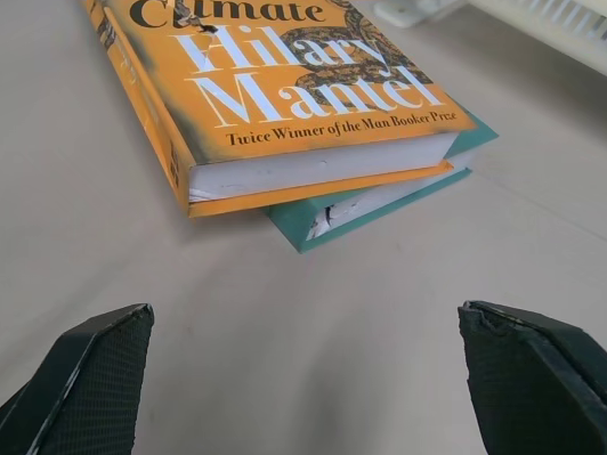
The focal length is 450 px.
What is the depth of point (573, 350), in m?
0.068
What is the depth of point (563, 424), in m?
0.064
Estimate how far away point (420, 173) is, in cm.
25.2
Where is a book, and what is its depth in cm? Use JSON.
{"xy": [283, 100], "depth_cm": 21.7}
